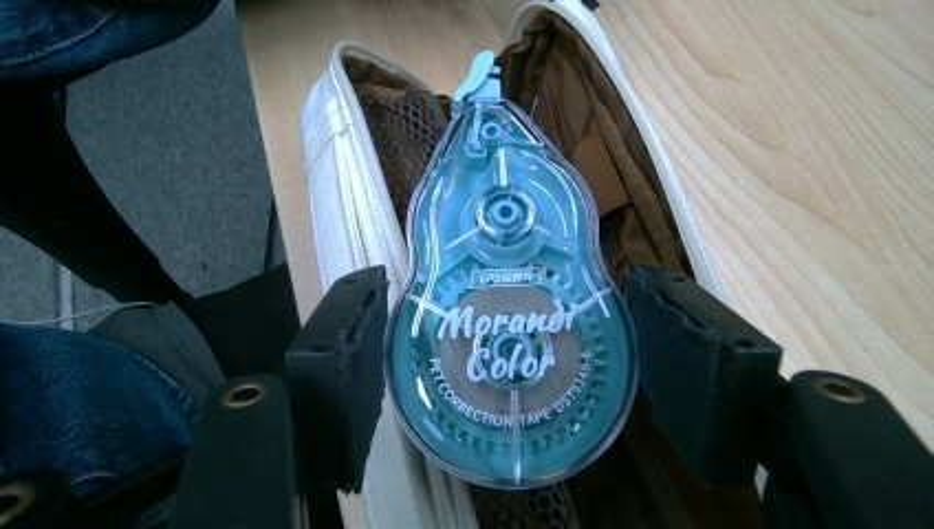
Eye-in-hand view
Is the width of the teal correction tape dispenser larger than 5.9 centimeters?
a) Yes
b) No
b
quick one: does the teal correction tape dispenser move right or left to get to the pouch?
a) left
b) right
a
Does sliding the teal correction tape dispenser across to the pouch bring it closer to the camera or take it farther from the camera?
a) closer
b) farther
b
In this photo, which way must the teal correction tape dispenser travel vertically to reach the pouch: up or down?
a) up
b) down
a
